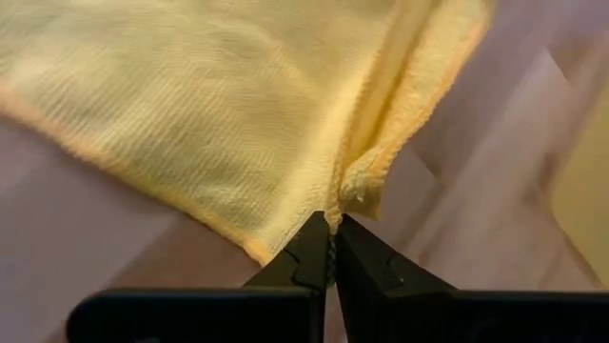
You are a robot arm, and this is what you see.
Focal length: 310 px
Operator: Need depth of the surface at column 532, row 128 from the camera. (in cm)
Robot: approximately 20.1 centimetres
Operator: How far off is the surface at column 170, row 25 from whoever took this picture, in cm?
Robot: approximately 11.9 centimetres
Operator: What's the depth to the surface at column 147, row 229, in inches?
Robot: approximately 4.3 inches
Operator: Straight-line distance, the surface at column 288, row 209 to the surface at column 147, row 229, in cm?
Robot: approximately 5.2 centimetres
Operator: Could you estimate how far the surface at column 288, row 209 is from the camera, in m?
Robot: approximately 0.124 metres
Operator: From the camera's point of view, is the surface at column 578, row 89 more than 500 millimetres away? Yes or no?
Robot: no
